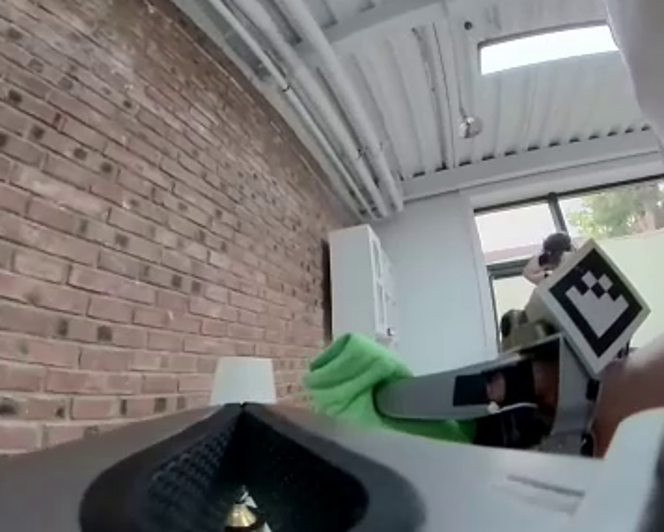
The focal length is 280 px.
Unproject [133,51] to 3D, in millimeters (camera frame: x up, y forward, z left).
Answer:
(741, 647, 608)

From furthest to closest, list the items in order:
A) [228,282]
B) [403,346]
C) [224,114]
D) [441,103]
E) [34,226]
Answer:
[403,346] > [441,103] > [224,114] > [228,282] > [34,226]

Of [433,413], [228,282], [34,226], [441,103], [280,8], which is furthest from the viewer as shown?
[441,103]

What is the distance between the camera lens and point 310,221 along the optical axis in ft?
6.04

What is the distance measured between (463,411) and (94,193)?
0.78 metres

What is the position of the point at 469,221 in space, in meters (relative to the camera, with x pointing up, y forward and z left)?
(0.480, 3.115, -1.515)

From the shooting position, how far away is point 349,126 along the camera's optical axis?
2.20m

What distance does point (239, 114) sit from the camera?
1225mm

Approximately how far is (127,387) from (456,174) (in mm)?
3573

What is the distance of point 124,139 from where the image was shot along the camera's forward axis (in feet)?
1.98

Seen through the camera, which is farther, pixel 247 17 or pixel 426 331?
pixel 426 331

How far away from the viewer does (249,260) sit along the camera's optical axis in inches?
43.88

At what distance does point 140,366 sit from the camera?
57.3 cm

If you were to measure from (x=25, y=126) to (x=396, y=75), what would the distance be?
92.51 inches

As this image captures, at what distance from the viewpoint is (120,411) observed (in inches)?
19.45

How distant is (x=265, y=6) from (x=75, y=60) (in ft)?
4.00

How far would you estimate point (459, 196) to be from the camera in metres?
3.23

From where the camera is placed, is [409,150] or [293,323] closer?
[293,323]

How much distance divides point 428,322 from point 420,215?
1.18 metres

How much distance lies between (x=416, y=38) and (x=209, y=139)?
172.7cm

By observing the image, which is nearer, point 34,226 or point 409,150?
point 34,226

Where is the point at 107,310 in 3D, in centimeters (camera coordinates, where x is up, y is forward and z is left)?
(-10.8, 51.0, 51.2)

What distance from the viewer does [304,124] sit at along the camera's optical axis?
1866 mm
